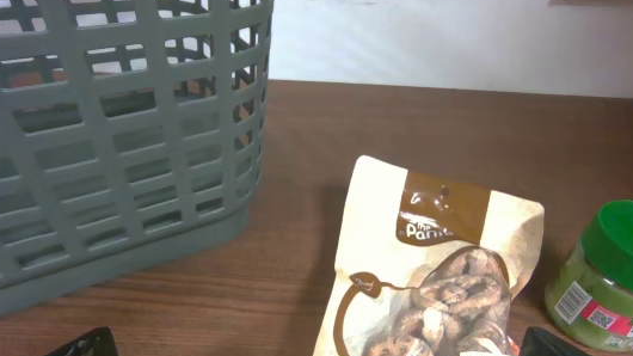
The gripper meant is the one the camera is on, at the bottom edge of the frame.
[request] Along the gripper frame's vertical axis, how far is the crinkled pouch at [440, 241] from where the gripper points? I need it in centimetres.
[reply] 7.8 down
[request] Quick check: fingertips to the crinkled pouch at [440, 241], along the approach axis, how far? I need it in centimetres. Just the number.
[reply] 18.8
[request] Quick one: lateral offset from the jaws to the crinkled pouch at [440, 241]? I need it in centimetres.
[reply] 9.0 right
